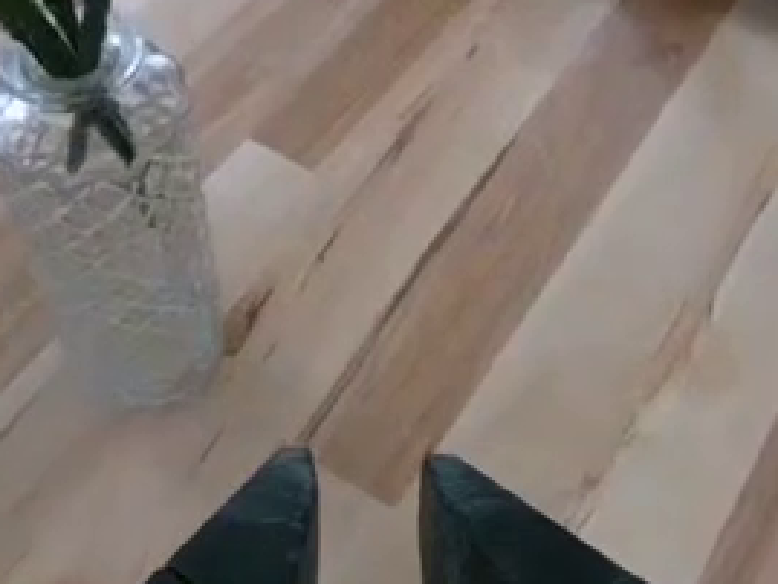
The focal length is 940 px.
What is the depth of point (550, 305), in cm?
33.9
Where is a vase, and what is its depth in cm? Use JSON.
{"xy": [108, 212], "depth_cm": 24.0}
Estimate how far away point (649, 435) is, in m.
0.31
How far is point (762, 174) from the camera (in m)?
0.37
